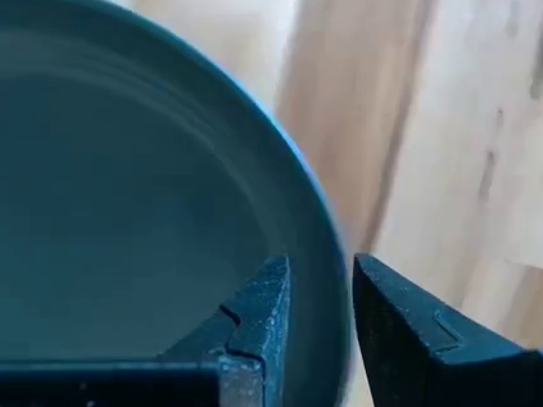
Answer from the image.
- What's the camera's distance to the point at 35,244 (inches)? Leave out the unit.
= 5
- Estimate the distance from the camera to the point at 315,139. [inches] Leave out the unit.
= 5
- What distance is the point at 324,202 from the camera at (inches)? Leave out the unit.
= 5
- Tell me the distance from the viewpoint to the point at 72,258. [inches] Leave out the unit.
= 5
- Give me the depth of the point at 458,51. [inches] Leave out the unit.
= 5
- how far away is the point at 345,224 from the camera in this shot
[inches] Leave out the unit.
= 6
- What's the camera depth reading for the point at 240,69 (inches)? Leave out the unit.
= 5
